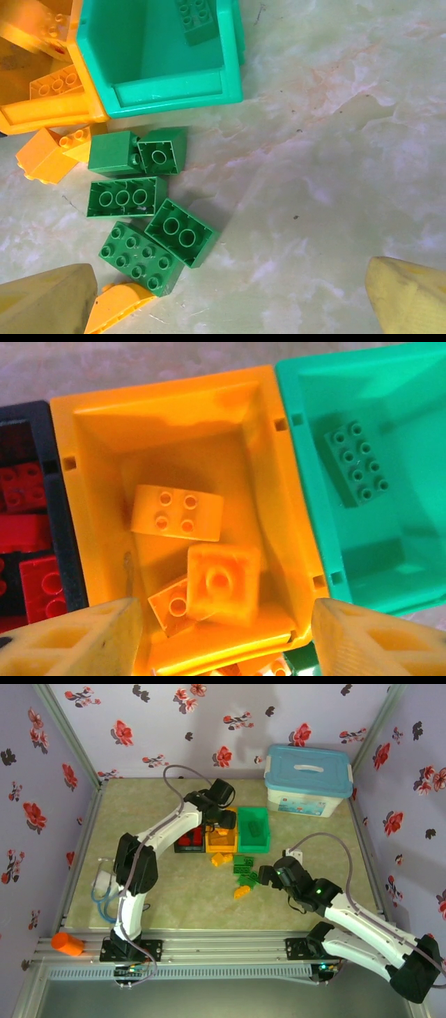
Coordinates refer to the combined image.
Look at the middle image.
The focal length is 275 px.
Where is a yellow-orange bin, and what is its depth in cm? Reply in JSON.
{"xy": [82, 515], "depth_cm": 13.6}
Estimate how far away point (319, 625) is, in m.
0.09
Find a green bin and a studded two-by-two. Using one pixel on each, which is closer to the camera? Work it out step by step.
Green bin: pixel (418, 550), depth ≈ 22.2 cm
Studded two-by-two: pixel (177, 511), depth ≈ 17.8 cm
Depths: 17.8 < 22.2
Closer to the camera: studded two-by-two
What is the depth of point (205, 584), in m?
0.18
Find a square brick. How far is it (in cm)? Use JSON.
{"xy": [222, 582], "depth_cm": 18.5}
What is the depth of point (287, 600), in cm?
19.0
